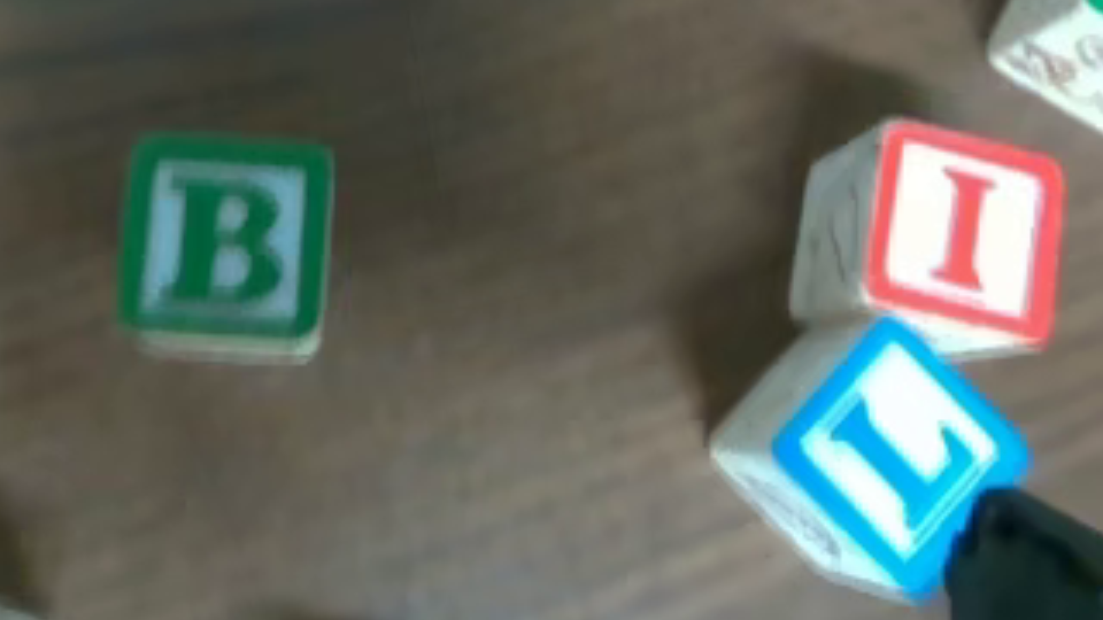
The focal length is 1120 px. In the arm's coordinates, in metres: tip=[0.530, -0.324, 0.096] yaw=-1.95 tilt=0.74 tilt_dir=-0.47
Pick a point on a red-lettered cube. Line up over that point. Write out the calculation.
Red-lettered cube: at (932, 222)
Going straight down, the gripper lands at: (358, 518)
Offset right in the picture: about 0.087 m
Offset up in the picture: about 0.046 m
Picture right, in the arm's axes = (cos(yaw), sin(yaw)) = (cos(-1.95), sin(-1.95)) = (-0.370, -0.929)
Picture up, in the arm's axes = (-sin(yaw), cos(yaw)) = (0.929, -0.370)
Move = offset right * picture right + offset up * picture up = 0.087 * (-0.370, -0.929) + 0.046 * (0.929, -0.370) = (0.011, -0.098) m
New position = tip + move = (0.530, -0.324) + (0.011, -0.098) = (0.541, -0.422) m
Distance to move = sqrt(0.011^2 + (-0.098)^2) = 0.099 m
Lined up before the move (within 0.02 m)? 0.099 >= 0.02, so no
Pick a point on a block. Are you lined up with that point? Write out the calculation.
Block: at (863, 446)
Going straight down, the gripper lands at: (358, 518)
Offset right in the picture: about 0.073 m
Offset up in the picture: about 0.012 m
Picture right, in the arm's axes = (cos(yaw), sin(yaw)) = (cos(-1.95), sin(-1.95)) = (-0.370, -0.929)
Picture up, in the arm's axes = (-sin(yaw), cos(yaw)) = (0.929, -0.370)
Move = offset right * picture right + offset up * picture up = 0.073 * (-0.370, -0.929) + 0.012 * (0.929, -0.370) = (-0.016, -0.072) m
New position = tip + move = (0.530, -0.324) + (-0.016, -0.072) = (0.514, -0.396) m
Distance to move = sqrt((-0.016)^2 + (-0.072)^2) = 0.074 m
Lined up (within 0.02 m)? 0.074 >= 0.02, so no
